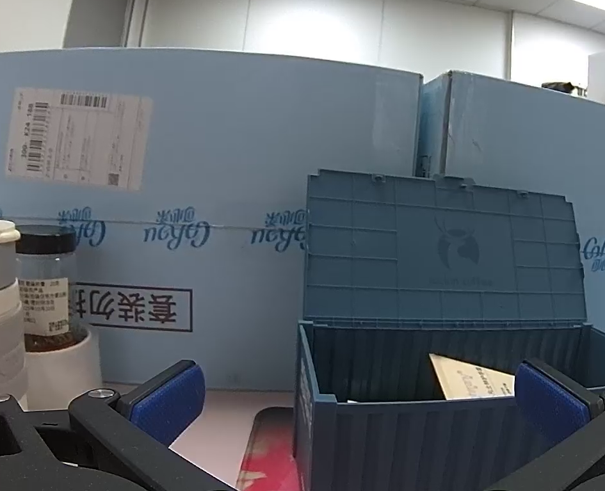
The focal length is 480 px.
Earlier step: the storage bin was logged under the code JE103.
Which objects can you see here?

There are large light blue cardboard boxes, an open dark blue bin with a tan card in it, a jar with a dark lid, some white containers, a red and dark item on the table, and two blue-padded gripper fingers.

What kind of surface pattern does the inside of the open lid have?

It has a grid of raised lines with a round emblem in the middle.

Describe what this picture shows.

A gripper with blue pads faces an open dark blue bin holding a tan card, with a jar off to the left and big light blue cardboard boxes behind.

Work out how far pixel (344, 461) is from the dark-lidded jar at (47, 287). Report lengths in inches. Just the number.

8.9

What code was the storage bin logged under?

The storage bin was logged under the code JE103.

